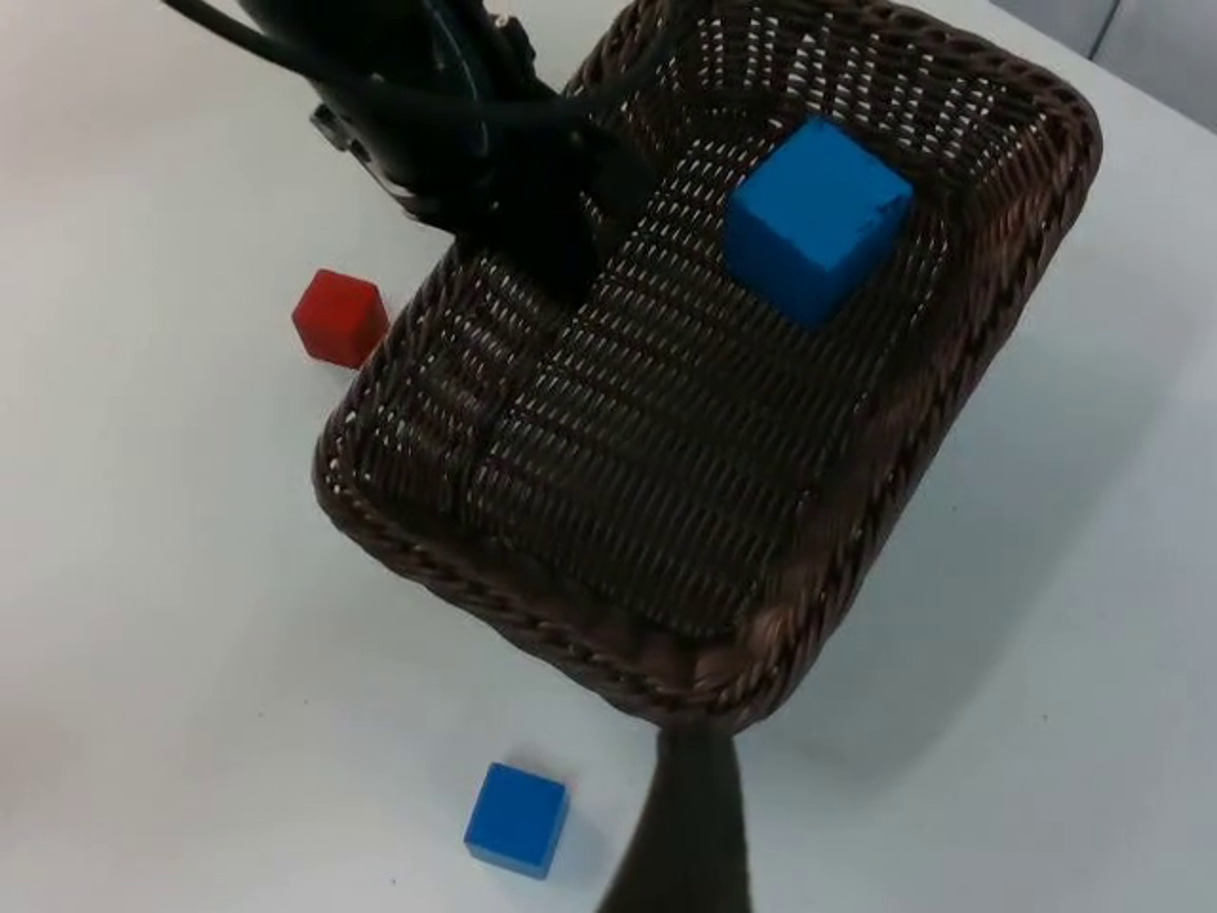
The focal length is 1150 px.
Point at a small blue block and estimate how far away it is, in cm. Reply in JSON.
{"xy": [516, 820], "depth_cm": 40.4}
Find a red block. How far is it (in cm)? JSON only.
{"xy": [339, 314], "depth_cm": 49.8}
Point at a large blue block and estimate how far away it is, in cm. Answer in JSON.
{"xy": [818, 213], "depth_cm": 46.5}
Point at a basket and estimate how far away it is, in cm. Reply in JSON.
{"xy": [723, 381], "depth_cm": 49.4}
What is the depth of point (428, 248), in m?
0.551
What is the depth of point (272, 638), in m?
0.464
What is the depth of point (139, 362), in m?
0.522
